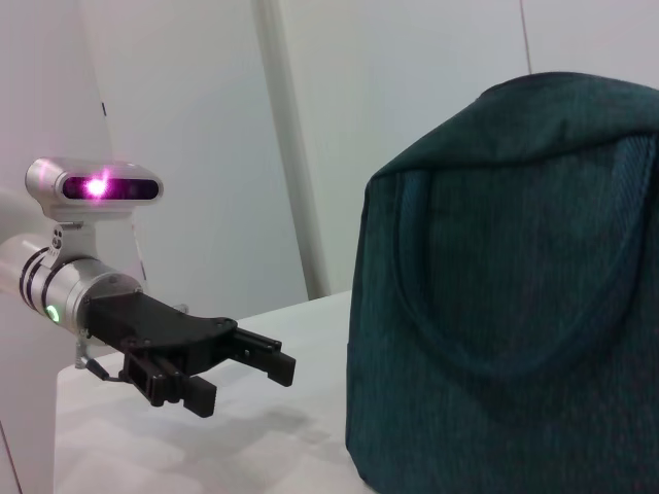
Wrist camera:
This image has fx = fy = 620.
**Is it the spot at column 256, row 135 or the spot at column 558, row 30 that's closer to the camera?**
The spot at column 558, row 30.

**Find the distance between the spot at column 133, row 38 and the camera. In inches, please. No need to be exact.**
Around 52 inches.

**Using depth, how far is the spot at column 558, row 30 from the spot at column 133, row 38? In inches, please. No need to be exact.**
Around 37 inches.

